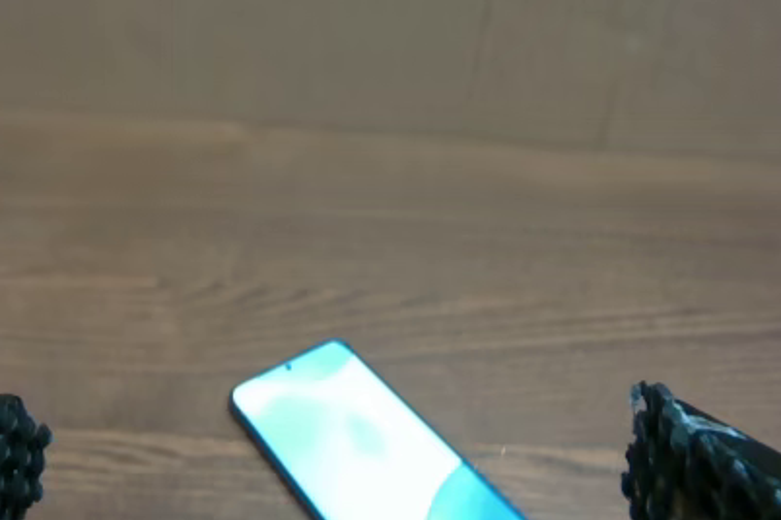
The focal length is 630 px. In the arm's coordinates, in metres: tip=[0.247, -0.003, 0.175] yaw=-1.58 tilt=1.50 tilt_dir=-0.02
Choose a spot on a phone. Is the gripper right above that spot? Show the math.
Phone: at (391, 491)
Going straight down, the gripper lands: below the image
Gap right in the image ~ 0.045 m
Gap up in the image ~ 0.114 m
Image right, in the arm's axes = (cos(yaw), sin(yaw)) = (cos(-1.58), sin(-1.58)) = (-0.009, -1.000)
Image up, in the arm's axes = (-sin(yaw), cos(yaw)) = (1.000, -0.009)
Move = gap right * image right + gap up * image up = 0.045 * (-0.009, -1.000) + 0.114 * (1.000, -0.009) = (0.114, -0.046) m
New position = tip + move = (0.247, -0.003) + (0.114, -0.046) = (0.361, -0.049) m
Length of the move = sqrt(0.114**2 + (-0.046)**2) = 0.123 m
Lined up (within 0.02 m)? 0.123 >= 0.02, so no
